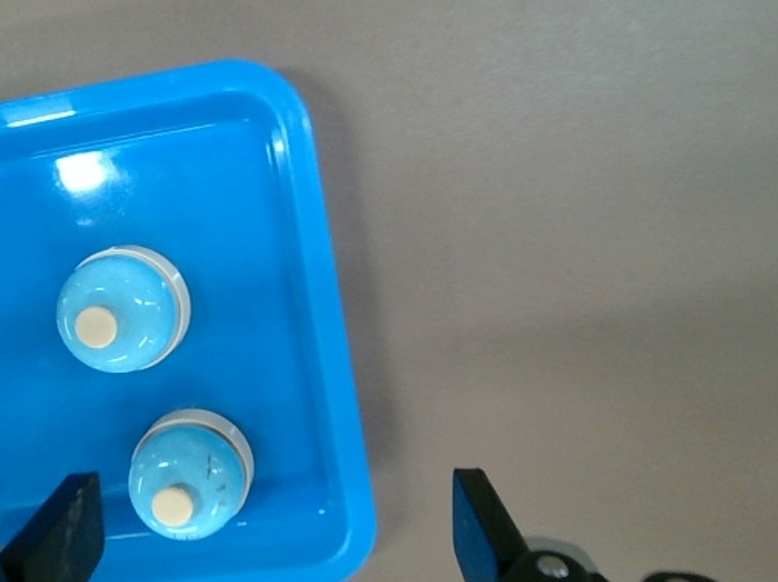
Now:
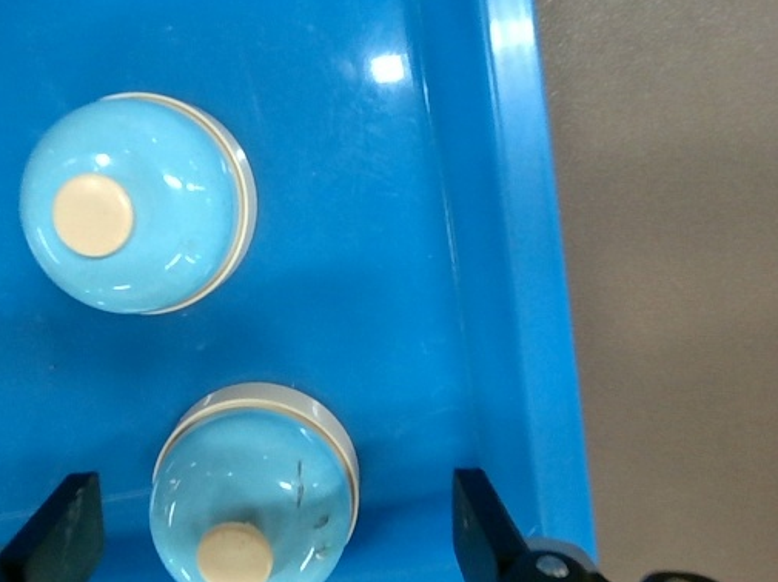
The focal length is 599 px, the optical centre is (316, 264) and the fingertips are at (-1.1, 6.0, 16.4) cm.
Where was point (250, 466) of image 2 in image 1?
[182, 458]
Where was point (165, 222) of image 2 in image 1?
[135, 324]
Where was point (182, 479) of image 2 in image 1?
[146, 464]
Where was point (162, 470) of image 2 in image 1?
[136, 459]
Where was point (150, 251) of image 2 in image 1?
[127, 341]
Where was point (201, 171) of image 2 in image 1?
[153, 293]
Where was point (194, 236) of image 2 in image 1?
[152, 328]
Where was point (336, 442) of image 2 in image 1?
[233, 441]
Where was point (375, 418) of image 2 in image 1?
[260, 426]
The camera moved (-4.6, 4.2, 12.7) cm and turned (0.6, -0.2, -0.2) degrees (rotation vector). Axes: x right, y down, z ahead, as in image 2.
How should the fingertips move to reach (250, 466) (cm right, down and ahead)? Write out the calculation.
Match in image 1: (182, 458)
Lens distortion: small
With the camera's turn undone = (182, 458) rotated by (-0.6, 0.2, 0.2) degrees = (183, 464)
Parallax in x = 183 - 250 = -67 px
Pixels from centre = 183 - 316 = -133 px
Depth = (focal length × move right - pixels from centre × move ahead) / parallax = (599 × (-4.6) - (-133) × 12.7) / (-67) = (-2755.4 - (-1689.1)) / (-67) = -1066.3 / (-67) = 15.9 cm
Right of the camera = (x - centre x) × depth / focal length = (250 - 316) × 15.9 / 599 = -1.8 cm
Down from the camera = (y - centre y) × depth / focal length = (466 - 264) × 15.9 / 599 = 5.4 cm
Offset = (right, down, depth) - fingertips = (-1.8, 5.4, 15.9) - (-1.1, 6.0, 16.4) = (-0.7, -0.6, -0.5) cm
Would closing now pinch that exact spot? yes
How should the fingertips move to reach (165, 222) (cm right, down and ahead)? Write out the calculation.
Match in image 1: (135, 324)
Lens distortion: small
With the camera's turn undone = (135, 324) rotated by (-0.6, 0.2, 0.2) degrees = (137, 330)
Parallax in y = 330 - 222 = 108 px
Pixels from centre = 330 - 264 = 66 px
Depth = (focal length × move down - pixels from centre × move ahead) / parallax = (599 × 4.2 - 66 × 12.7) / 108 = (2515.8 - 838.2) / 108 = 1677.6 / 108 = 15.5 cm
Right of the camera = (x - centre x) × depth / focal length = (165 - 316) × 15.5 / 599 = -3.9 cm
Down from the camera = (y - centre y) × depth / focal length = (222 - 264) × 15.5 / 599 = -1.1 cm
Offset = (right, down, depth) - fingertips = (-3.9, -1.1, 15.5) - (-1.1, 6.0, 16.4) = (-2.8, -7.1, -0.9) cm
Would closing now pinch that exact spot? no
